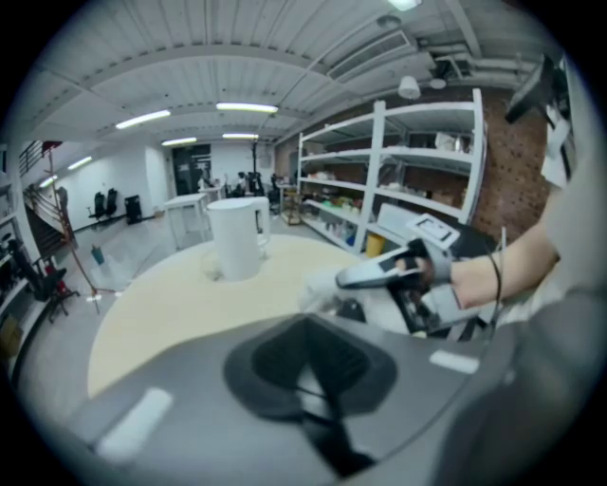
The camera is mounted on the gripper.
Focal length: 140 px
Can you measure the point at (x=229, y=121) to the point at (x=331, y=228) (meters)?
4.048 m
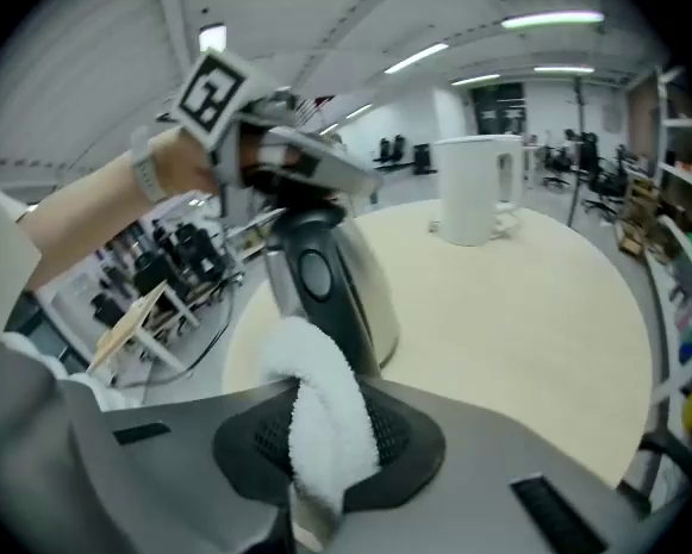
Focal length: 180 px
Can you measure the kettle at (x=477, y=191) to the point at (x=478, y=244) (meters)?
0.127 m
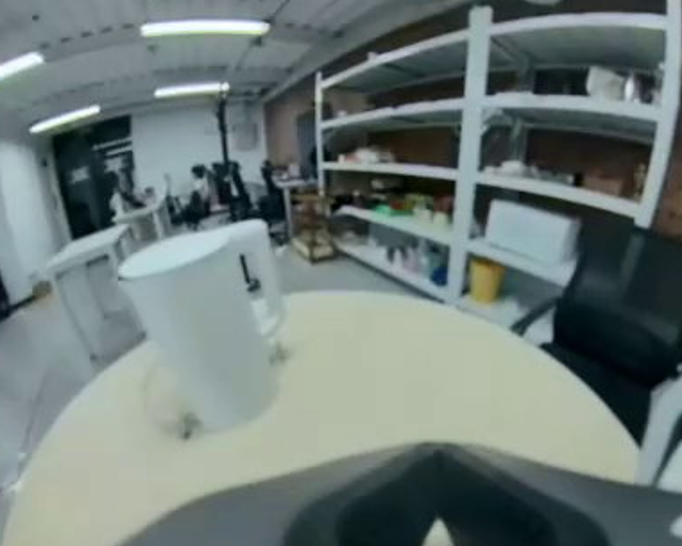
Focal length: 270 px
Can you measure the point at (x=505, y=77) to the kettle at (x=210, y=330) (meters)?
2.215 m
